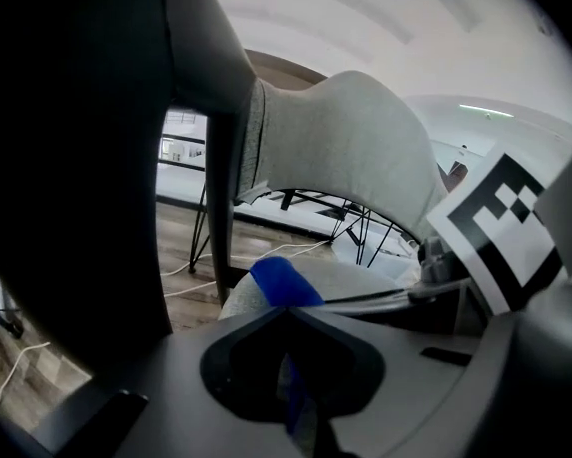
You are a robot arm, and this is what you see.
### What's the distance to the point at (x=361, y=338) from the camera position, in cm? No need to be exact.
approximately 6 centimeters

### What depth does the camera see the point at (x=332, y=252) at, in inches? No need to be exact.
approximately 42 inches

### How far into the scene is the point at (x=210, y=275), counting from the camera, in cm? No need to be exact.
approximately 60 centimeters

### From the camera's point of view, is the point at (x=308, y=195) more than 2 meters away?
no

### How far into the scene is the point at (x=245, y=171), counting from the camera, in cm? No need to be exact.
approximately 12 centimeters

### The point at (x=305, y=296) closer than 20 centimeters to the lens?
yes

